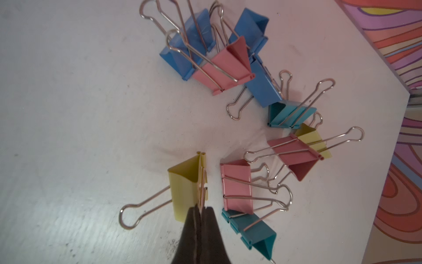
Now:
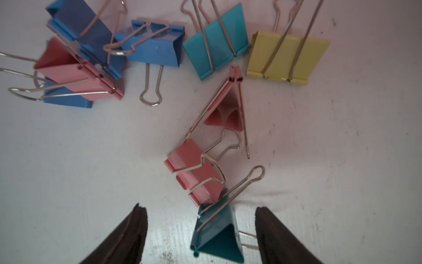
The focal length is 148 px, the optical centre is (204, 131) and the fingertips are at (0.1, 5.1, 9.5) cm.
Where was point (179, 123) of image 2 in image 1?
[241, 142]
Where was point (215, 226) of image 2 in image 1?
[258, 231]
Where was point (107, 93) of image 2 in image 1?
[216, 86]
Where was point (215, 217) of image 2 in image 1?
[254, 225]
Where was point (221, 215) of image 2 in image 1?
[258, 224]
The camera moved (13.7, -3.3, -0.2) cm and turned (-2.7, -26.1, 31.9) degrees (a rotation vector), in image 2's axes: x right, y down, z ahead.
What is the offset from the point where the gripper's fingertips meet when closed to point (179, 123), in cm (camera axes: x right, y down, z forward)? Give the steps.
Same point in image 1: (241, 142)
Lens distortion: small
Without the rotation = (241, 142) rotated by (2.7, 26.1, -31.9) degrees = (323, 88)
Parallax in x = 323 - 179 = 144 px
Pixels from centre = 323 - 204 = 119 px
Depth = (focal length · move right - pixels from centre · move ahead) / parallax = (148 · 13.7 - 119 · (-0.2)) / 144 = (2027.6 - (-23.8)) / 144 = 2051.4 / 144 = 14.2 cm
Right of the camera = (x - centre x) · depth / focal length = (179 - 204) · 14.2 / 148 = -2.4 cm
Down from the camera = (y - centre y) · depth / focal length = (123 - 131) · 14.2 / 148 = -0.8 cm
From the fingertips = (right, down, depth) - fingertips = (-2.4, -0.8, 14.2) - (0.1, 5.1, 9.5) = (-2.5, -5.9, 4.7) cm
Between the fingers? no
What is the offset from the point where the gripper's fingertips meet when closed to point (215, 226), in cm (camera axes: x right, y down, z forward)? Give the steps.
Same point in image 1: (258, 231)
Lens distortion: small
Without the rotation = (258, 231) rotated by (2.7, 26.1, -31.9) degrees = (425, 180)
Parallax in x = 425 - 215 = 210 px
Pixels from centre = 425 - 204 = 221 px
Depth = (focal length · move right - pixels from centre · move ahead) / parallax = (148 · 13.7 - 221 · (-0.2)) / 210 = (2027.6 - (-44.2)) / 210 = 2071.8 / 210 = 9.9 cm
Right of the camera ≈ 0.8 cm
Down from the camera ≈ 5.9 cm
From the fingertips = (right, down, depth) - fingertips = (0.8, 5.9, 9.9) - (0.1, 5.1, 9.5) = (0.7, 0.8, 0.4) cm
Between the fingers? yes
